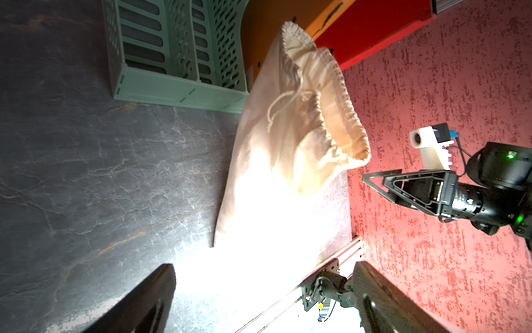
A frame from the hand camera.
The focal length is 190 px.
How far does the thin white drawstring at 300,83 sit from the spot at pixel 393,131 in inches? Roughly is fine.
Around 28 in, point to point.

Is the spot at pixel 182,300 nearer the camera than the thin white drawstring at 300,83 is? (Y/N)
N

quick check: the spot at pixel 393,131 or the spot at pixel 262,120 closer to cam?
The spot at pixel 262,120, by the look of it.

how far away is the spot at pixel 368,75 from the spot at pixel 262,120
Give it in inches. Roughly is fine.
Estimated: 30 in.

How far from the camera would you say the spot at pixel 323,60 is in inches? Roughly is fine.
The camera is 7 in from the spot at pixel 323,60.

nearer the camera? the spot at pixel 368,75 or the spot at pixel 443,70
It's the spot at pixel 443,70.

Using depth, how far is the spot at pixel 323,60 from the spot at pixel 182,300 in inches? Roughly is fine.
Best guess: 14 in.

